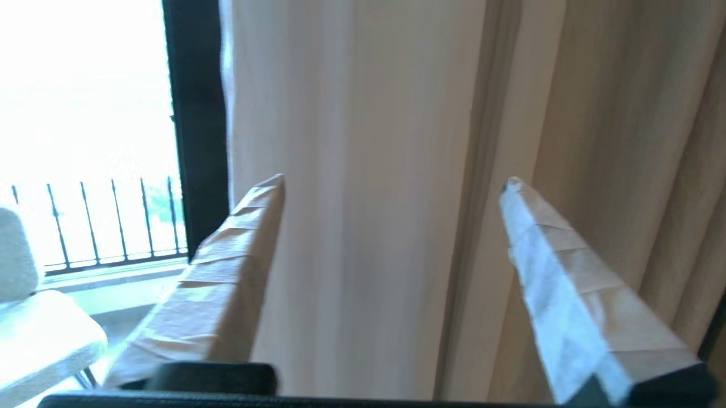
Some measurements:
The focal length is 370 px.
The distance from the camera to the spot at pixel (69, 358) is 43.9 inches.
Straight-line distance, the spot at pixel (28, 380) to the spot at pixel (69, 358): 3.7 inches.
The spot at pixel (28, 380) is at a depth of 41.2 inches.
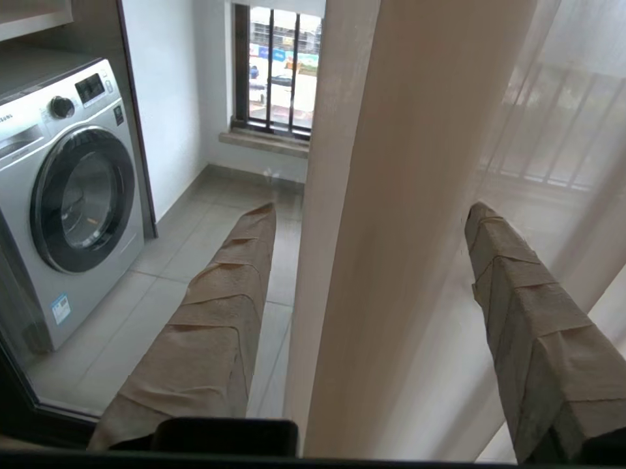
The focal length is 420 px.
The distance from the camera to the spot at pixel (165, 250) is 70.7 inches.
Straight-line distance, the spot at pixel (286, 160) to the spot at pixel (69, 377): 50.8 inches.
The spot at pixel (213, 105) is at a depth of 80.1 inches.
